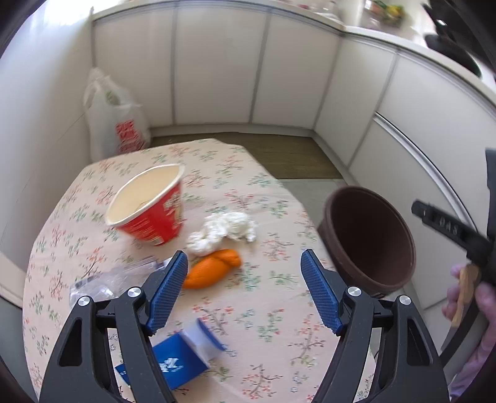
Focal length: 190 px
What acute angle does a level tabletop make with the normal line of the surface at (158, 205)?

9°

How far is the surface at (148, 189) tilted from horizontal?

28°

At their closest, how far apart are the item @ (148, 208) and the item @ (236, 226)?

2.8 centimetres

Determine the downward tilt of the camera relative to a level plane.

47°

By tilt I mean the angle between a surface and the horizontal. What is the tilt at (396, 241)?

85°

